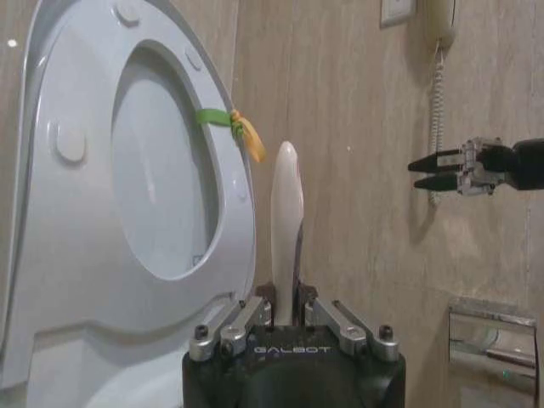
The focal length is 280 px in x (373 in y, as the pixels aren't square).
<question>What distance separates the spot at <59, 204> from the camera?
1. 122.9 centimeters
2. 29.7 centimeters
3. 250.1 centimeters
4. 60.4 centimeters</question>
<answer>2.</answer>
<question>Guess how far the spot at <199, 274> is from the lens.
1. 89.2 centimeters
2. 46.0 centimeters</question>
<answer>2.</answer>
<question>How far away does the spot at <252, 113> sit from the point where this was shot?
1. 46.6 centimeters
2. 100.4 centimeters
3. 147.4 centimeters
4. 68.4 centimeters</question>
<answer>2.</answer>
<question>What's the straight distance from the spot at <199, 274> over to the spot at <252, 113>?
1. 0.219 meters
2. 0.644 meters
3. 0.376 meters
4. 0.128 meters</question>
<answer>2.</answer>
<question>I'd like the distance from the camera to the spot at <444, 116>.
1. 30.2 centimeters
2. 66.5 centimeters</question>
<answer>2.</answer>
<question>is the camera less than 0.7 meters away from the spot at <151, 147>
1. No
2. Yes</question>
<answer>2.</answer>
